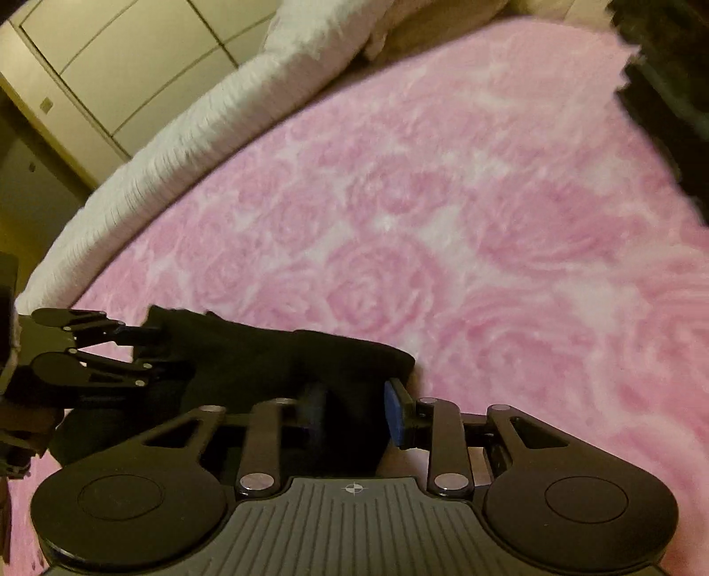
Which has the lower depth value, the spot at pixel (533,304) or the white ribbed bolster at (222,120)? spot at pixel (533,304)
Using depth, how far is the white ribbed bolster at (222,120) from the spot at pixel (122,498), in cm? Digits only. 65.4
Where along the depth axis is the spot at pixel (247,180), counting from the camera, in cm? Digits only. 45.7
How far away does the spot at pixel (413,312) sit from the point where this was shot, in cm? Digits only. 21.7
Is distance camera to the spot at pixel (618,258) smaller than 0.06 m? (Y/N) N.
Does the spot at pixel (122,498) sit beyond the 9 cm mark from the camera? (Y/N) N.
